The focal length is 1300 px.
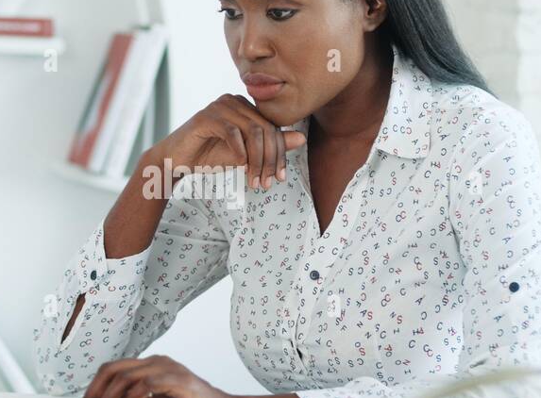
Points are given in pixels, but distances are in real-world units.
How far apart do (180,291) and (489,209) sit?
46 centimetres

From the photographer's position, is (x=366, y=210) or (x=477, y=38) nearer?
(x=366, y=210)

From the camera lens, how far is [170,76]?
2.61m

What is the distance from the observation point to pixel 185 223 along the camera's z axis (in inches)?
67.8

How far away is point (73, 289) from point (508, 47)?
1525 mm

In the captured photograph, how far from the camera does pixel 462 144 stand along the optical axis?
5.07 ft

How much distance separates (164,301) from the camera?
5.65 ft

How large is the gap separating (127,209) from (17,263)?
3.74 feet

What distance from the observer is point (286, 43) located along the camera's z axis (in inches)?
62.2

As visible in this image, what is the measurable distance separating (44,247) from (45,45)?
42cm

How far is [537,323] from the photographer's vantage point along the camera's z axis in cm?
139

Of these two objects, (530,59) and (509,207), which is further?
(530,59)

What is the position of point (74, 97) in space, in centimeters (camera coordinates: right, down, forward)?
(-41, -21, 271)

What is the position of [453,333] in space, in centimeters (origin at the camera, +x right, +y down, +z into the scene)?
(22, 16, 156)

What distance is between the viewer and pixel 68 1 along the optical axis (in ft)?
8.81

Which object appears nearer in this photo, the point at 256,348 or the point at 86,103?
the point at 256,348

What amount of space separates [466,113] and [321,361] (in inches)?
13.5

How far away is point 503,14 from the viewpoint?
287 centimetres

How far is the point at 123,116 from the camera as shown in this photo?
255 cm

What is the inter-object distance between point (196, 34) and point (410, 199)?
4.20 ft

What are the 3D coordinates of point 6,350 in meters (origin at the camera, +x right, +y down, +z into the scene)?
(-0.53, 0.31, 2.59)
